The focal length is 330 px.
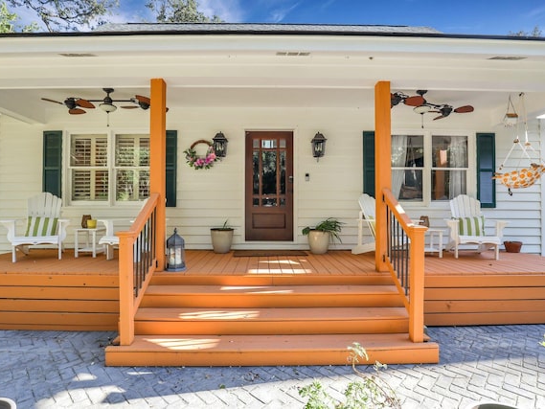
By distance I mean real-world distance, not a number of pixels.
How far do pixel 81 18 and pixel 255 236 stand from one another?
43.5 feet

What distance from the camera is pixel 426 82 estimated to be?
3685mm

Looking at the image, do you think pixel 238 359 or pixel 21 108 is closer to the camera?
pixel 238 359

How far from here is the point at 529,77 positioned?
3.74 m

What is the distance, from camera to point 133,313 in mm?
2793

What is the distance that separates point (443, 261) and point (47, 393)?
4405 mm

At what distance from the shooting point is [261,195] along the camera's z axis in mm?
5377

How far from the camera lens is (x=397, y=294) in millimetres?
3285

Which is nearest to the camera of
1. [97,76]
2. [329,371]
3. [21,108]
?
[329,371]

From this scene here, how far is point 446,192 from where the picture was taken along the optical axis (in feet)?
18.2

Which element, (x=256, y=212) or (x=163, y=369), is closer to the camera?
(x=163, y=369)

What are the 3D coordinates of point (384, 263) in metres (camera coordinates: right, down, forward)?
(1.24, 0.66, 3.64)

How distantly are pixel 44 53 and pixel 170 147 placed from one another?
2182 mm

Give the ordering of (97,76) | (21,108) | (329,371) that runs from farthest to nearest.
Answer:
1. (21,108)
2. (97,76)
3. (329,371)

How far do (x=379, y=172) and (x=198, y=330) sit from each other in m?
2.51

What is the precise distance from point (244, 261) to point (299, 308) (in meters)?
1.29

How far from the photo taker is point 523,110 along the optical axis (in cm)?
487

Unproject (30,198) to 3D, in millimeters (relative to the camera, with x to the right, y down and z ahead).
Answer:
(-3589, -85, 4773)

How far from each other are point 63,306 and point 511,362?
4.25 meters

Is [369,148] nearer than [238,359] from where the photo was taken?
No

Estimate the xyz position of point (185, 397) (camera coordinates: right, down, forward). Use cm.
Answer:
(-61, 135, 226)

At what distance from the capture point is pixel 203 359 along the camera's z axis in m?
2.67

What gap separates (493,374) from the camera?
2.58 m
